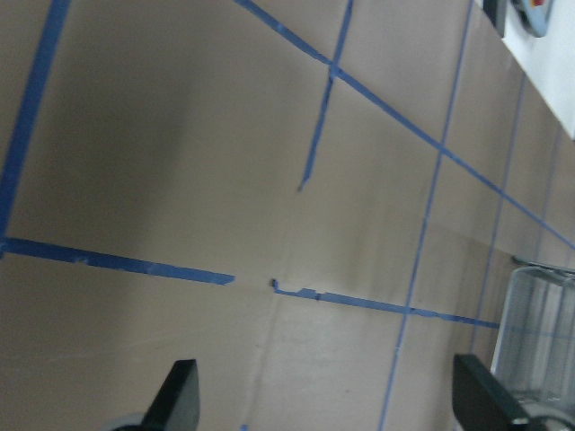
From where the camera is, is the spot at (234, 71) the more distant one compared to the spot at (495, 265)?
Nope.
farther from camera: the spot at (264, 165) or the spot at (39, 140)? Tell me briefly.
That's the spot at (264, 165).
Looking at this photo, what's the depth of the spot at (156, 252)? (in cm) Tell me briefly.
Depth: 32.9 cm.
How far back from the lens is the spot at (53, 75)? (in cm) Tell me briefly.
Around 26.8 cm.
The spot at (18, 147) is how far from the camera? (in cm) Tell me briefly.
Somewhere near 26.0 cm.
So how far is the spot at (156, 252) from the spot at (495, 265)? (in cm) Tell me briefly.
About 65.8 cm.
